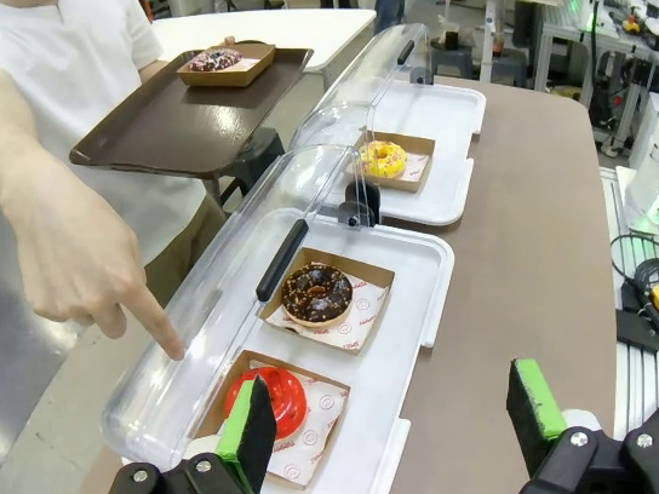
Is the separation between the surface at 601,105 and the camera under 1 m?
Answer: nope
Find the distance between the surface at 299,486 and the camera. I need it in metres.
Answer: 0.416 m
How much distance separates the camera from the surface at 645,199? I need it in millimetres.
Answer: 804 mm
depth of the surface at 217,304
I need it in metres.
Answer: 0.398 m
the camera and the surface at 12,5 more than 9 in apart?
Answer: yep
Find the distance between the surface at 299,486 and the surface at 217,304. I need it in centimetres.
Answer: 21.2 cm
